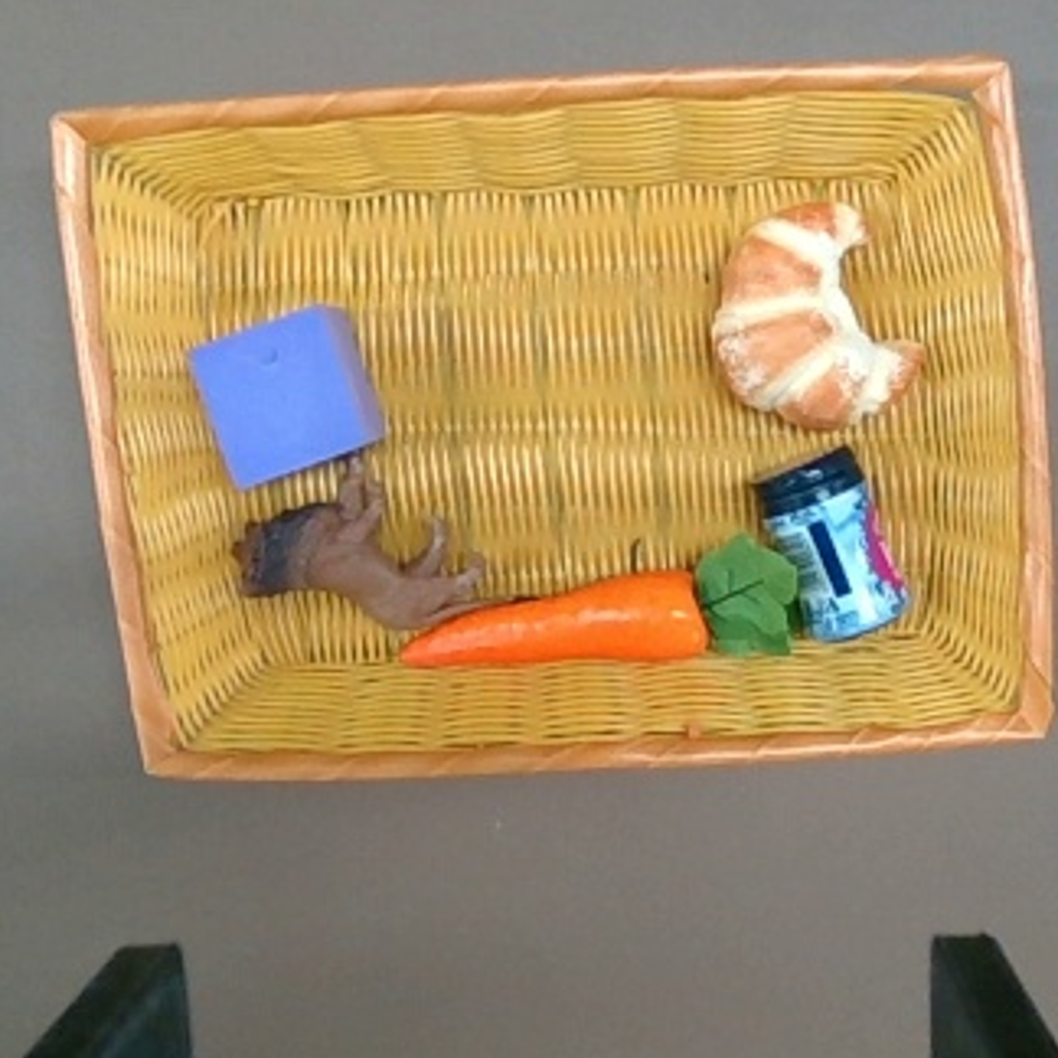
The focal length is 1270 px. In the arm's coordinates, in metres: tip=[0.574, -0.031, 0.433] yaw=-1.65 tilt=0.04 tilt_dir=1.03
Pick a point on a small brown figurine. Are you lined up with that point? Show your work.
Small brown figurine: at (318, 543)
Spot straight below the gripper: (651, 538)
Offset right in the picture ≈ -0.146 m
Offset up in the picture ≈ 0.003 m
Picture right, in the arm's axes = (cos(yaw), sin(yaw)) = (cos(-1.65), sin(-1.65)) = (-0.079, -0.997)
Picture up, in the arm's axes = (-sin(yaw), cos(yaw)) = (0.997, -0.079)
Move = offset right × picture right + offset up × picture up = -0.146 × (-0.079, -0.997) + 0.003 × (0.997, -0.079) = (0.015, 0.145) m
New position = tip + move = (0.574, -0.031) + (0.015, 0.145) = (0.589, 0.114) m
Length of the move = √(0.015² + 0.145²) = 0.146 m
Lined up (within 0.02 m)? 0.146 ≥ 0.02, so no
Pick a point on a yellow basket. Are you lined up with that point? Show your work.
Yellow basket: at (520, 240)
Spot straight below the gripper: (651, 538)
Offset right in the picture ≈ -0.057 m
Offset up in the picture ≈ 0.136 m
Picture right, in the arm's axes = (cos(yaw), sin(yaw)) = (cos(-1.65), sin(-1.65)) = (-0.079, -0.997)
Picture up, in the arm's axes = (-sin(yaw), cos(yaw)) = (0.997, -0.079)
Move = offset right × picture right + offset up × picture up = -0.057 × (-0.079, -0.997) + 0.136 × (0.997, -0.079) = (0.140, 0.046) m
New position = tip + move = (0.574, -0.031) + (0.140, 0.046) = (0.714, 0.015) m
Length of the move = √(0.140² + 0.046²) = 0.147 m
Lined up (within 0.02 m)? 0.147 ≥ 0.02, so no
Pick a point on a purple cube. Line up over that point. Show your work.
Purple cube: at (288, 393)
Spot straight below the gripper: (651, 538)
Offset right in the picture ≈ -0.146 m
Offset up in the picture ≈ 0.070 m
Picture right, in the arm's axes = (cos(yaw), sin(yaw)) = (cos(-1.65), sin(-1.65)) = (-0.079, -0.997)
Picture up, in the arm's axes = (-sin(yaw), cos(yaw)) = (0.997, -0.079)
Move = offset right × picture right + offset up × picture up = -0.146 × (-0.079, -0.997) + 0.070 × (0.997, -0.079) = (0.081, 0.140) m
New position = tip + move = (0.574, -0.031) + (0.081, 0.140) = (0.655, 0.109) m
Length of the move = √(0.081² + 0.140²) = 0.162 m
Lined up before the move (within 0.02 m)? 0.162 ≥ 0.02, so no
